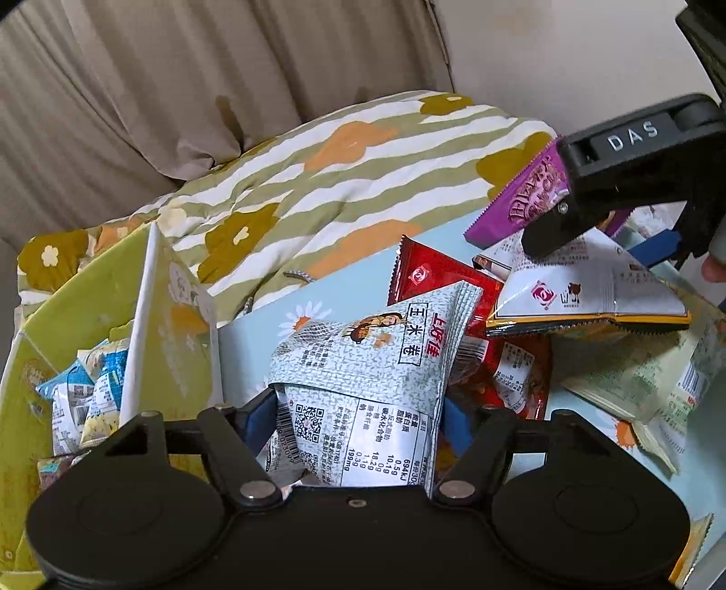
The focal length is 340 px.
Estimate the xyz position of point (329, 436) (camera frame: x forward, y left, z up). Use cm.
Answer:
(12.4, 1.1, -4.6)

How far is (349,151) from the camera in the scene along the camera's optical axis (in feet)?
2.766

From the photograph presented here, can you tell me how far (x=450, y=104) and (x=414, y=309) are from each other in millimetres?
1042

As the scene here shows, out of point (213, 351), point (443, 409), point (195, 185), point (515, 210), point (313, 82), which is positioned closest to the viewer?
point (443, 409)

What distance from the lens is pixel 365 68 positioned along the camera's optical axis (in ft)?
3.536

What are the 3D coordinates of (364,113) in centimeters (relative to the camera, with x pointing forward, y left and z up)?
(95.4, -1.9, 65.6)

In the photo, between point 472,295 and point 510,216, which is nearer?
point 472,295

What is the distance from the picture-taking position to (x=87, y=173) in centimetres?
96.5

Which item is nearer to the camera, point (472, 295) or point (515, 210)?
point (472, 295)

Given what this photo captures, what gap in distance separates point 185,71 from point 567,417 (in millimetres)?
1342

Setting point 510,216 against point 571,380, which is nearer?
point 571,380

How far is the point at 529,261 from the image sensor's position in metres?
0.156

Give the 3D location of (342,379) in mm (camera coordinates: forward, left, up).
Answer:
(130, 6, -25)

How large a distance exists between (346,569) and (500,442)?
5.5 centimetres

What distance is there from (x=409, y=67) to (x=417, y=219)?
985 mm

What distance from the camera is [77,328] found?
0.288 meters

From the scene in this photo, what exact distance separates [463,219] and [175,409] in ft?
1.032

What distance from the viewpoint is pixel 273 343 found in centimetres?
30.0

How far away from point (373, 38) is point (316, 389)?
4.613 ft

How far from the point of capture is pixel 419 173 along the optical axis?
718mm

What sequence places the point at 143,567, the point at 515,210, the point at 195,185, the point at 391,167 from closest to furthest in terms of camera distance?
the point at 143,567
the point at 515,210
the point at 391,167
the point at 195,185

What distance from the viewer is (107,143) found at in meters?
0.912

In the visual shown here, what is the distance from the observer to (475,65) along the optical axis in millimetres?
950
